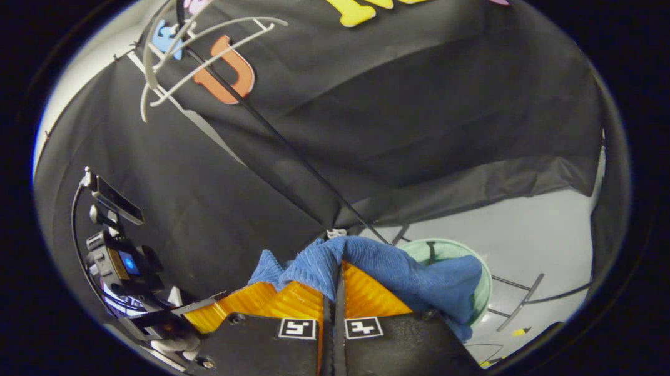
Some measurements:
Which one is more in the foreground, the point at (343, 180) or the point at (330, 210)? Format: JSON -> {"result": "point at (343, 180)"}
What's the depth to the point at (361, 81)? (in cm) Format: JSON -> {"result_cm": 51.8}
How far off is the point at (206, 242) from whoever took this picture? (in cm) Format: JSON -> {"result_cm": 97.5}
